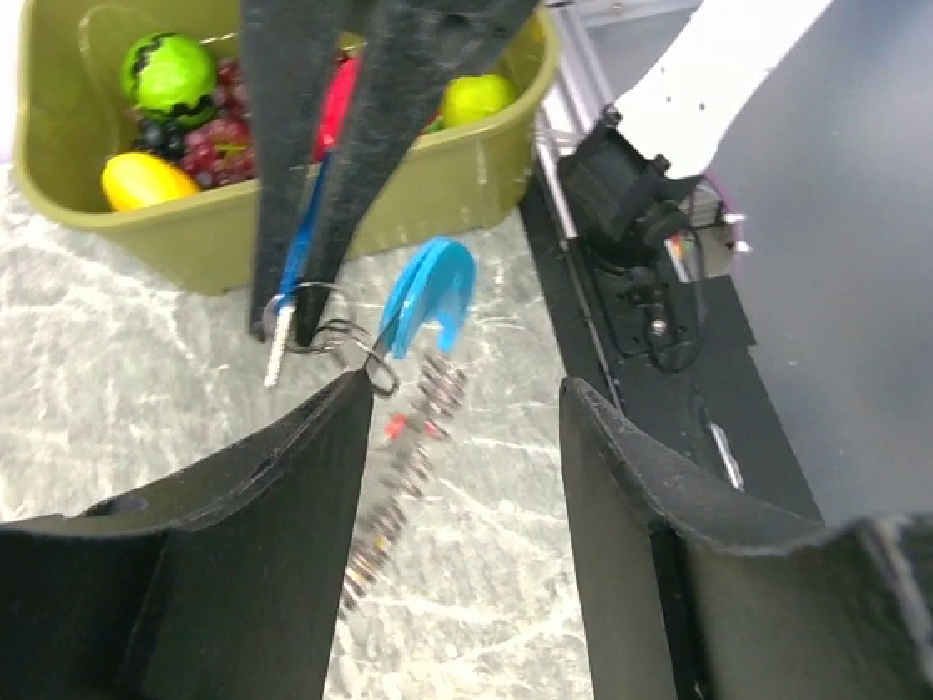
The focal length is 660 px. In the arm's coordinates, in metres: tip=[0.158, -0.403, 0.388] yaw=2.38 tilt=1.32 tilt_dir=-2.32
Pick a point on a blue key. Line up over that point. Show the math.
Blue key: pixel (304, 238)
Going straight down, the gripper lands at: (511, 547)
Gap right in the image ≈ -0.029 m
Gap up in the image ≈ 0.020 m
Image right, in the arm's axes = (cos(yaw), sin(yaw)) = (cos(2.38), sin(2.38)) = (-0.724, 0.690)
Image up, in the arm's axes = (-sin(yaw), cos(yaw)) = (-0.690, -0.724)
Move = gap right · image right + gap up · image up = -0.029 · (-0.724, 0.690) + 0.020 · (-0.690, -0.724) = (0.007, -0.034) m
New position = tip + move = (0.158, -0.403) + (0.007, -0.034) = (0.165, -0.437) m
Distance to move = √(0.007² + (-0.034)²) = 0.035 m
Lined up before moving (within 0.02 m)? 0.035 ≥ 0.02, so no
